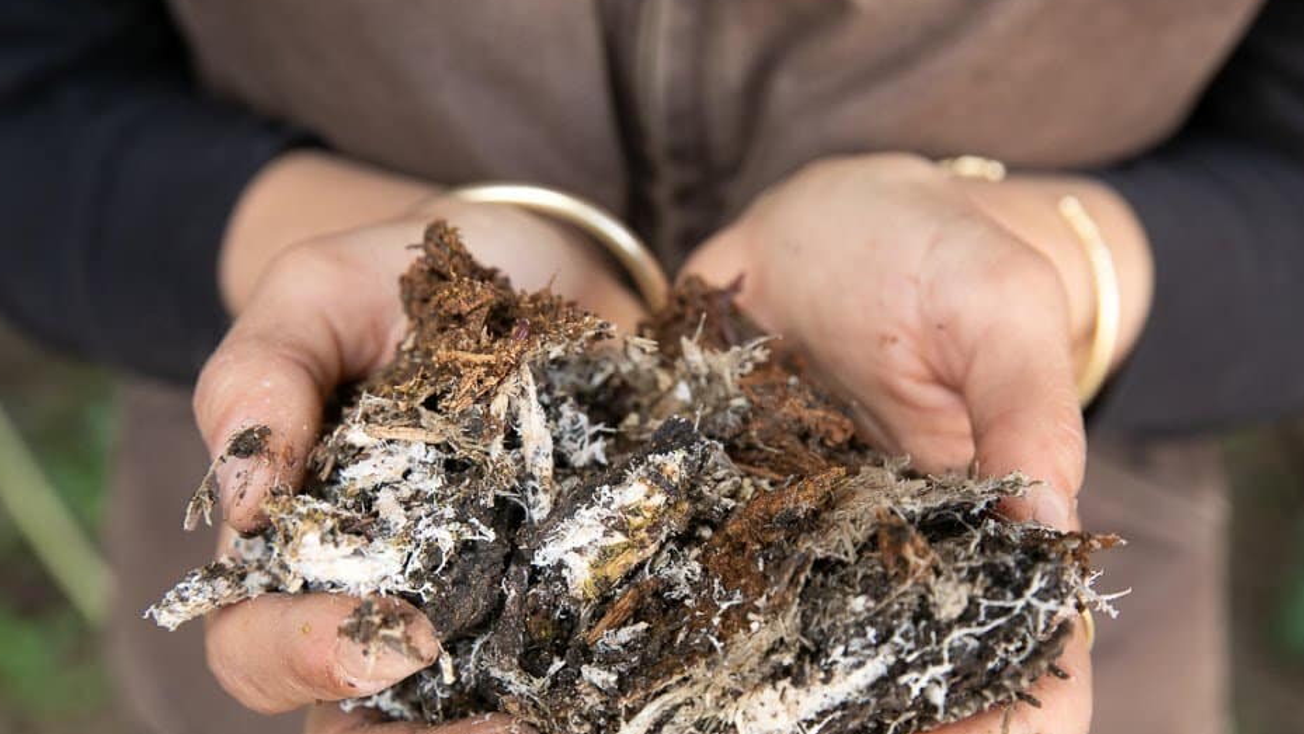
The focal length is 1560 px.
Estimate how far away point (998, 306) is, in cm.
29.5
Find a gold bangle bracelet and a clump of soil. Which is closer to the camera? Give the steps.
Gold bangle bracelet: at (1095, 271), depth ≈ 35.1 cm
Clump of soil: at (649, 541), depth ≈ 30.5 cm
Depths: 30.5 < 35.1
Closer: clump of soil
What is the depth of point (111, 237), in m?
0.403
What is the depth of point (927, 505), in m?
0.291
